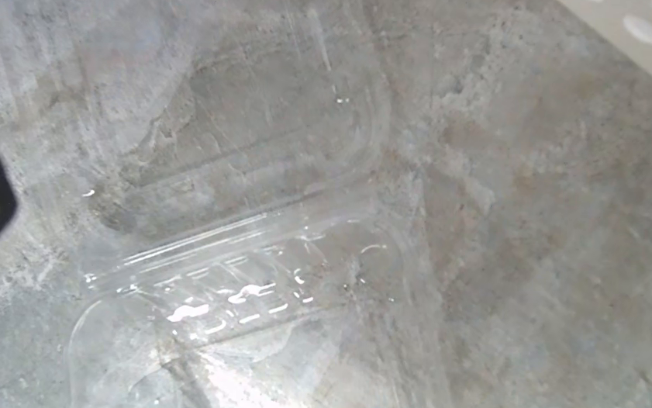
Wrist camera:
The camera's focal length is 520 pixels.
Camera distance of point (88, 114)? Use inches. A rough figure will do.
approximately 7in
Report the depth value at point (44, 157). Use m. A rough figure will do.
approximately 0.17m
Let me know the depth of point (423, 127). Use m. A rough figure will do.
approximately 0.15m
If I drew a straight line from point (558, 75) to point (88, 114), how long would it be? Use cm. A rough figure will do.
approximately 14cm
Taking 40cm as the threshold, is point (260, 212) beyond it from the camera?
no
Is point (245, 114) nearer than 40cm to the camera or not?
yes
